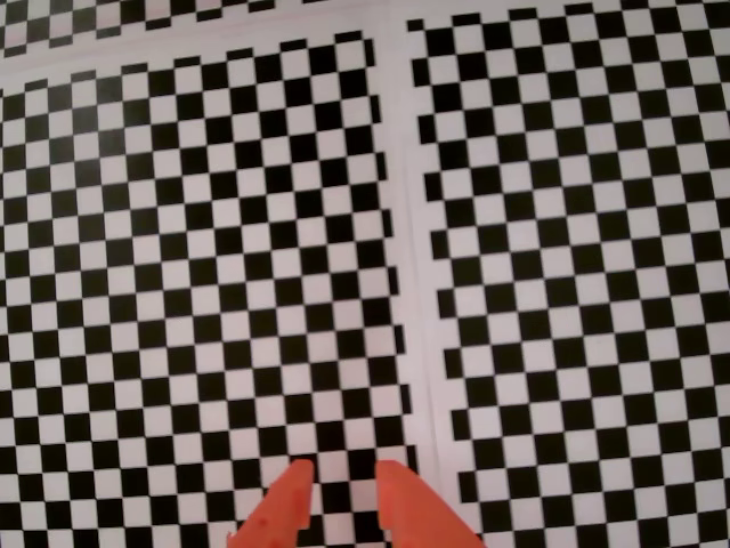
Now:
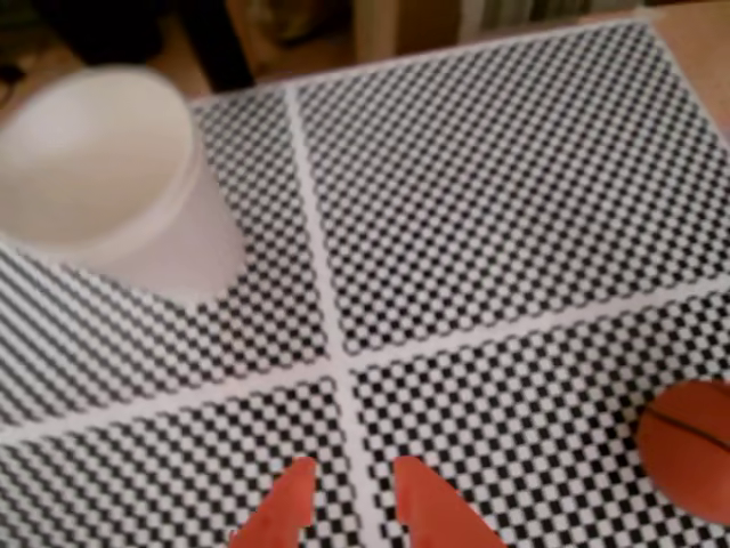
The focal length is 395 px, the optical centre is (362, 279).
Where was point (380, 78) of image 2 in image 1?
out of view
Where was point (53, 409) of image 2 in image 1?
out of view
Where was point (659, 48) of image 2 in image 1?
out of view
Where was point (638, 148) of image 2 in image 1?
out of view
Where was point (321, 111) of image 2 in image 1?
out of view
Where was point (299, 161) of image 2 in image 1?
out of view
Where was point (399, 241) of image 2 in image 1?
out of view
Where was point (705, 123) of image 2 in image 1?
out of view
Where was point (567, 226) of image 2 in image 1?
out of view
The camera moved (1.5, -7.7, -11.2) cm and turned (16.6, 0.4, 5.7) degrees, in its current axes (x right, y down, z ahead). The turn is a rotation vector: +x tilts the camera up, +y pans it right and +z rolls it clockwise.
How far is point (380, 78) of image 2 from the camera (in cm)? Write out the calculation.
Match in image 1: out of view, so can't triangulate
Depth by eye: about 30.9 cm
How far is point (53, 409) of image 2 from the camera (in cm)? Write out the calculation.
Match in image 1: out of view, so can't triangulate
Depth by eye: about 23.7 cm
